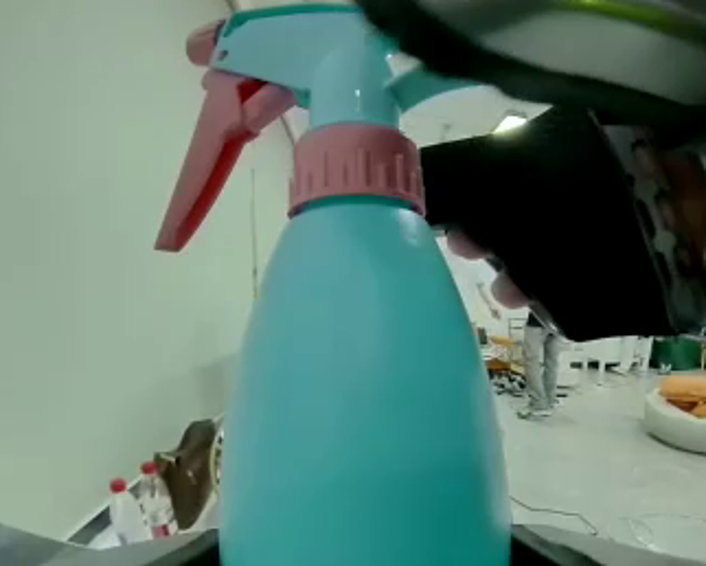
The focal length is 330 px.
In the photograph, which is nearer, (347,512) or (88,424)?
(347,512)

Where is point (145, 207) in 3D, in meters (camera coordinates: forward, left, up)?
(0.926, 0.608, 0.247)

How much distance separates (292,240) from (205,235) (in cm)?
137.2

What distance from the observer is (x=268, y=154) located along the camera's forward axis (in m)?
2.324

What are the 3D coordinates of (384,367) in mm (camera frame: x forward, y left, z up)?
(66, -6, -17)

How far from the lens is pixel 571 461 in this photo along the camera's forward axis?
1534 mm

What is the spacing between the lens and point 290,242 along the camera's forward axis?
87 mm

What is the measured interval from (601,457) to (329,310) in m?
2.310

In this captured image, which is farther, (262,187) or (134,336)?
(262,187)

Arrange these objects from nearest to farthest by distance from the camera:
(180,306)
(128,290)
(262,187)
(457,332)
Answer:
(457,332), (128,290), (180,306), (262,187)

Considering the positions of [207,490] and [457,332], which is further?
[207,490]

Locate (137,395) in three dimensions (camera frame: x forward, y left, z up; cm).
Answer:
(78.1, 59.6, -27.9)

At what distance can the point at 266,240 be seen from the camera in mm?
2183

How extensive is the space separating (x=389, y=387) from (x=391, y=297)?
0.020 meters

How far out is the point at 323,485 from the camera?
0.056m

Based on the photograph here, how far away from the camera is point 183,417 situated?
986mm

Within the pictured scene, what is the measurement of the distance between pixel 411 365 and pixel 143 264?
103.7cm

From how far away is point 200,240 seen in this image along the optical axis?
1.271 meters

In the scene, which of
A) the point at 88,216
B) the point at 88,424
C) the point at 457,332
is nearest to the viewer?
the point at 457,332

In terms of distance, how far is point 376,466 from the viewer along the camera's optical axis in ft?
0.185

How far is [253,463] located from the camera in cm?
6.3

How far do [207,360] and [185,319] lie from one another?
0.727ft

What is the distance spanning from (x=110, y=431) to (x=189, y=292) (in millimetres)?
589
